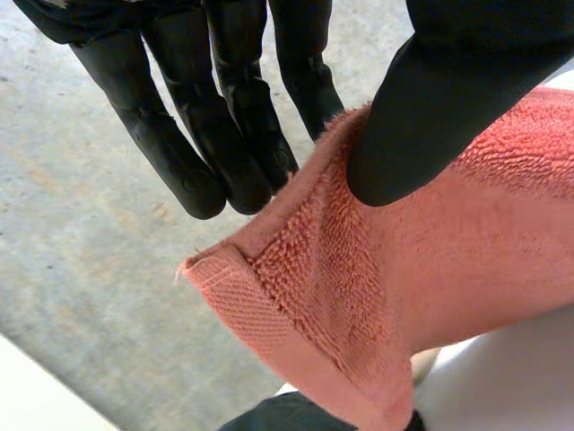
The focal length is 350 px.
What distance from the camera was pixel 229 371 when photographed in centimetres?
67.8

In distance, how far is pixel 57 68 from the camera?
0.60 metres

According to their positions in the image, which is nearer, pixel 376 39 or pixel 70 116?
pixel 70 116

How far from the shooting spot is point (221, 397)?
67.4 cm

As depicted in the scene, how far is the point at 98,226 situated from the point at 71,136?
0.16 metres

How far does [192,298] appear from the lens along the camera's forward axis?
2.166 feet

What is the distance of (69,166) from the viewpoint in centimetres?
60.6

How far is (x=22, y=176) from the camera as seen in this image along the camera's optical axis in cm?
58.8

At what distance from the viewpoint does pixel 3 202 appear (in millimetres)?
581

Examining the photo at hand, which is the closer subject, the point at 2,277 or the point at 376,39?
the point at 2,277

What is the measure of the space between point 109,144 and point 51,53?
0.579 ft

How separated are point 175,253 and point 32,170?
0.902 feet

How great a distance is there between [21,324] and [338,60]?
2.540 ft

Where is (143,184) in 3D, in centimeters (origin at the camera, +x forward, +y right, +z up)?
(63.7, -26.1, 6.2)

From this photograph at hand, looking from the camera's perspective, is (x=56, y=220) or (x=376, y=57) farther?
(x=376, y=57)

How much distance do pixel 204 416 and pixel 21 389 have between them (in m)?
0.31

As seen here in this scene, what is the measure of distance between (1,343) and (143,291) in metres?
0.23

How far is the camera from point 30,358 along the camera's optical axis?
588 millimetres

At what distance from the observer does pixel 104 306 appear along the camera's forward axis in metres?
0.62

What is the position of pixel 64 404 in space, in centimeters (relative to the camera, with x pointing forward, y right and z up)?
(59.1, -37.9, -31.5)

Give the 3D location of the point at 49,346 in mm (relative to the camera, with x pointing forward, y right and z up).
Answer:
(600, -410, -220)
